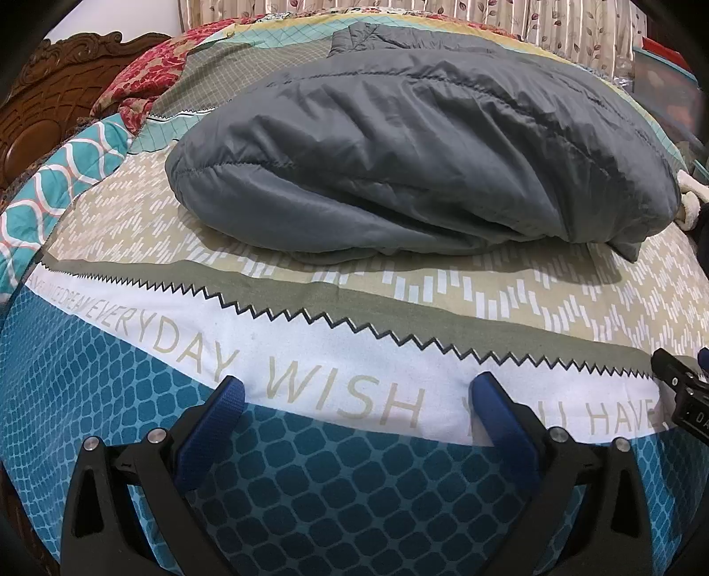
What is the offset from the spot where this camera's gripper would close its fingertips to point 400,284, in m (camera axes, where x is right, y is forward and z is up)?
(0.023, 0.002, 0.042)

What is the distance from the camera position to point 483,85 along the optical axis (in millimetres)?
78

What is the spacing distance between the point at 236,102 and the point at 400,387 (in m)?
0.167

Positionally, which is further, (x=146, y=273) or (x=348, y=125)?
(x=146, y=273)

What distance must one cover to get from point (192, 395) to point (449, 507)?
11.3 cm

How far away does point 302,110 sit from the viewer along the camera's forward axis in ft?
0.320

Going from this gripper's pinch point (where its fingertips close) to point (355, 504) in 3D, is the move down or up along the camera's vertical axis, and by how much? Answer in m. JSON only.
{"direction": "down", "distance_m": 0.036}

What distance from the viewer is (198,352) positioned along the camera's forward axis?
0.110 m

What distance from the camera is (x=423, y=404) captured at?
0.097m

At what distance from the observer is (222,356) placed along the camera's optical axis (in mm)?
110

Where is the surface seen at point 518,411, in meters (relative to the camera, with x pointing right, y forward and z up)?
(0.054, 0.073, -0.037)

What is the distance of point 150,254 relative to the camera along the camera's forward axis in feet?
0.519

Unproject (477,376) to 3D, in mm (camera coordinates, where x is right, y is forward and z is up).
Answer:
(48, 97, -30)

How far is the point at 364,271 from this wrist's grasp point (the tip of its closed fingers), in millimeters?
50

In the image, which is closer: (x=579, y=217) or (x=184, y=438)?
(x=184, y=438)

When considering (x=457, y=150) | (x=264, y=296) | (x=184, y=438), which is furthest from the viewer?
(x=264, y=296)

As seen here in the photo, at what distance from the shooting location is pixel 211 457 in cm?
7.3

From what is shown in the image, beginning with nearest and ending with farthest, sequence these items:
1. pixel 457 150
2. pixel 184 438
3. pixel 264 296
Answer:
pixel 184 438, pixel 457 150, pixel 264 296

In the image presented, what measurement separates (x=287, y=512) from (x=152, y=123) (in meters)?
0.639

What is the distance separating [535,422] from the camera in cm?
6.7

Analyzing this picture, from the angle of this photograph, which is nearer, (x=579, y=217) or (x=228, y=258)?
(x=579, y=217)

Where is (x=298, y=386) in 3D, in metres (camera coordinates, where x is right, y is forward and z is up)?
(-0.022, 0.102, -0.034)

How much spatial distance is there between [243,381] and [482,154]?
5.38 inches

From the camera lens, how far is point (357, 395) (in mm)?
100

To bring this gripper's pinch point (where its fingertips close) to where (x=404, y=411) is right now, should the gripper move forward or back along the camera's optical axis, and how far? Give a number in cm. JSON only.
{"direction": "back", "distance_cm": 3.5}

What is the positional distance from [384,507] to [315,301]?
93mm

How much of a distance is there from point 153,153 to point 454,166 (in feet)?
1.656
